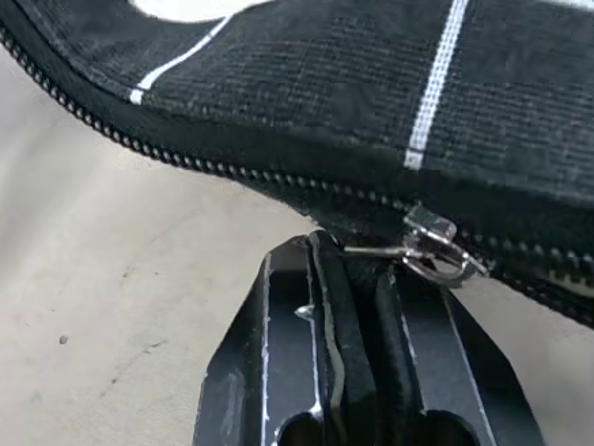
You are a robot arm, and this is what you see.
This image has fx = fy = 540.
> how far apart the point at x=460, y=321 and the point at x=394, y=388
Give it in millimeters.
14 mm.
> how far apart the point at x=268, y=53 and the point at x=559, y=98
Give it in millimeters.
40 mm.
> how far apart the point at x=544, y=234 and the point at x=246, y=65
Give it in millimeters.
46 mm.
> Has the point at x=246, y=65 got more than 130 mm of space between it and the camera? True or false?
False.
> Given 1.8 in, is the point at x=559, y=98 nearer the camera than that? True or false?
False.
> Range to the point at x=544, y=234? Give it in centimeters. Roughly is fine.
7 cm.
